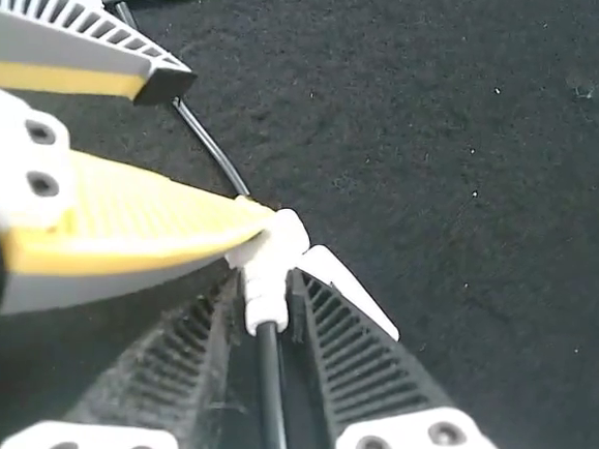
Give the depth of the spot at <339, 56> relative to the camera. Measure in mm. 233 millimetres
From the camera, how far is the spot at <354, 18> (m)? 0.242 metres
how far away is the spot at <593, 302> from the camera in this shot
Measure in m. 0.217 metres
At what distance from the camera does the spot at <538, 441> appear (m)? 0.194 metres
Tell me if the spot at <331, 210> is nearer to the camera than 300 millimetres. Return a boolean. True
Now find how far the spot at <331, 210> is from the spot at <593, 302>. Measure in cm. 12.8 centimetres
